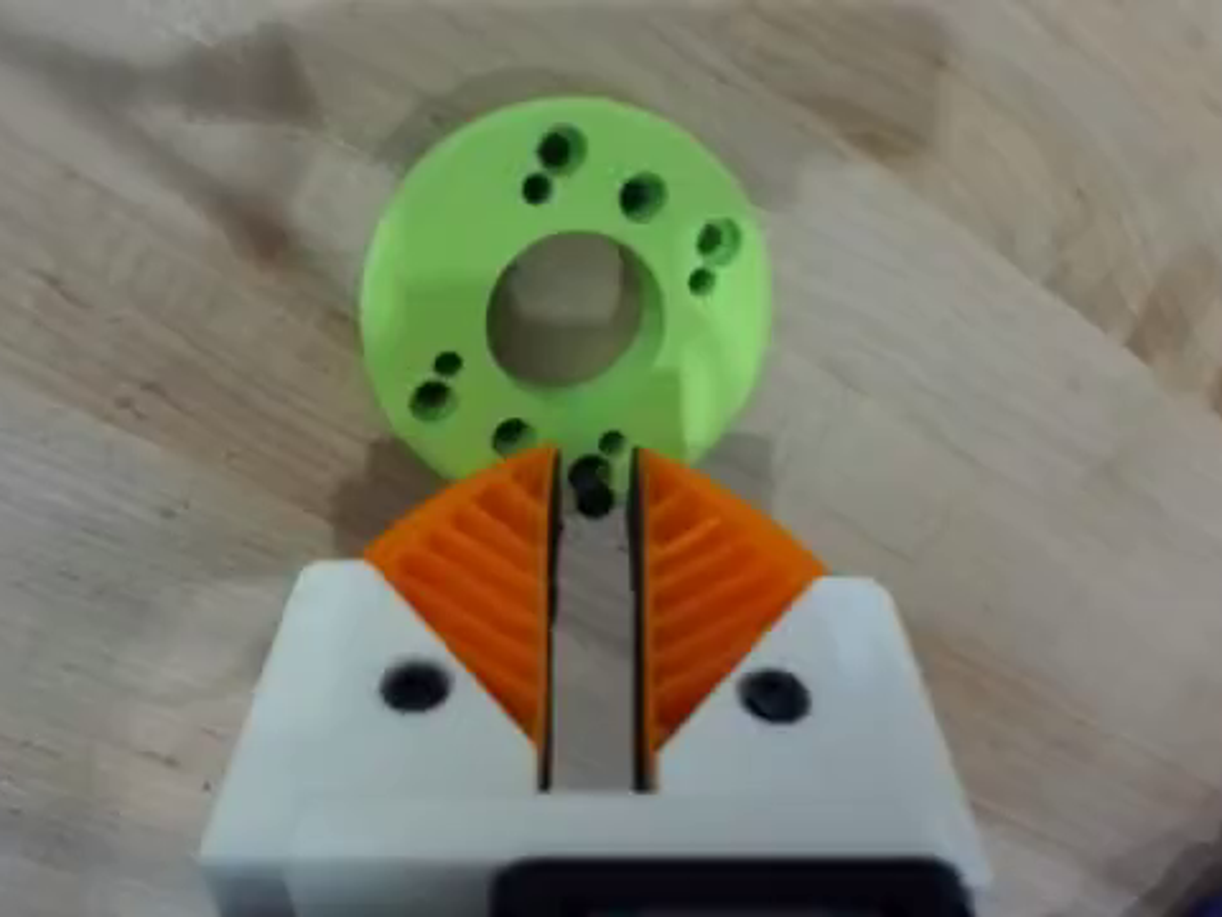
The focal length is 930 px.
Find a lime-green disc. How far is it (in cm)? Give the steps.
Pixel: (558, 166)
Opposite edges: (366, 272), (769, 309)
Apparent size = √((769 - 366)² + (309 - 272)²) = 405 px
True size ≈ 8.8 cm
Depth = focal length · true size / apparent size = 930 · 8.8 / 405 = 20.2 cm
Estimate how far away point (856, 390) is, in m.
0.24
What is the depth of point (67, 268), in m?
0.20
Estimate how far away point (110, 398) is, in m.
0.20
